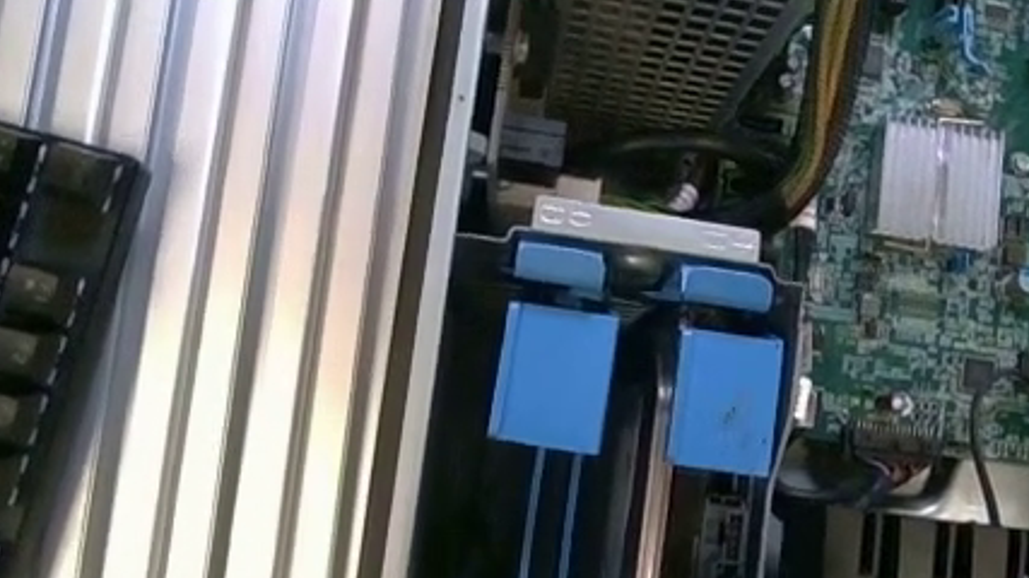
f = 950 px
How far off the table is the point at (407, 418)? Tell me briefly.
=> Its height is 175 mm.
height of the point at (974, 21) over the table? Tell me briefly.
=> Its height is 28 mm.
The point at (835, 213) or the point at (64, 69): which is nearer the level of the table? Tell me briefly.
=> The point at (64, 69) is lower.
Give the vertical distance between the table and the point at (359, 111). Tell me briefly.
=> It's 0 mm up.
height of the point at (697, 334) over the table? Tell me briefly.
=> Its height is 163 mm.
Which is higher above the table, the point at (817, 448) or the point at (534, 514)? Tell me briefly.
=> It's the point at (534, 514).
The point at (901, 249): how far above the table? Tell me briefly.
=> It's 29 mm up.
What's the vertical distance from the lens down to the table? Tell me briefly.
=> The camera is at 337 mm.
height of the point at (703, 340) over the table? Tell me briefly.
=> Its height is 163 mm.
